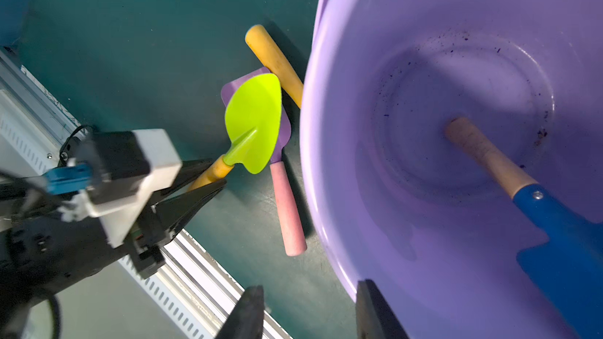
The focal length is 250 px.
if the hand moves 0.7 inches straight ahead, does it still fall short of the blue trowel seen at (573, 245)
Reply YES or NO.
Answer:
YES.
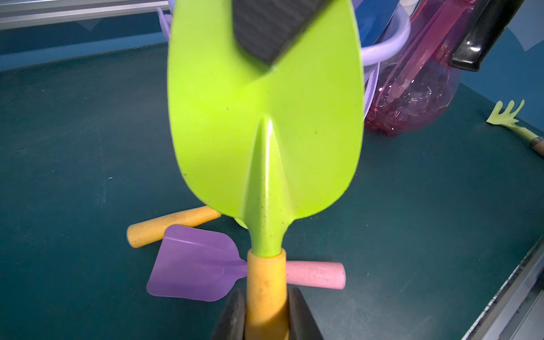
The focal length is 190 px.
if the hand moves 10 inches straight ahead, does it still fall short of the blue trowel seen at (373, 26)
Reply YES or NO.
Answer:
NO.
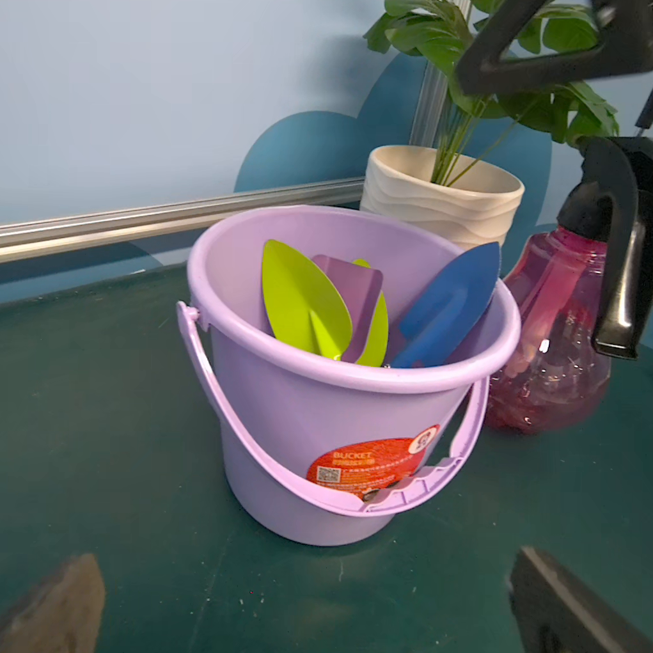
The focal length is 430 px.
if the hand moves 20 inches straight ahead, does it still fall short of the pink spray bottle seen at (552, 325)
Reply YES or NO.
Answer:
NO.
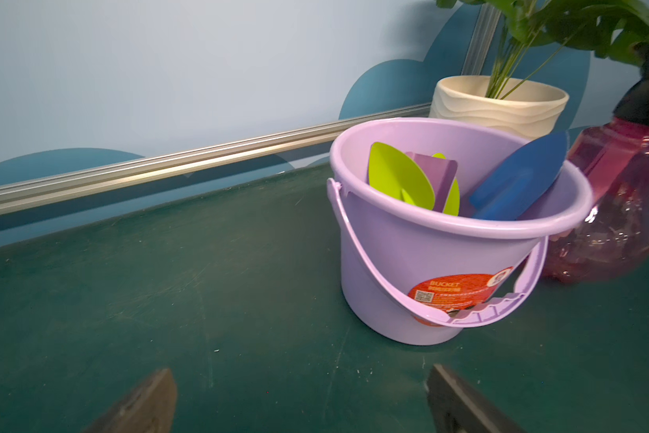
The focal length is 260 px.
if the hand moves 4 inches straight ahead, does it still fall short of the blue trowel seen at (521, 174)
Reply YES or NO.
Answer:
YES.
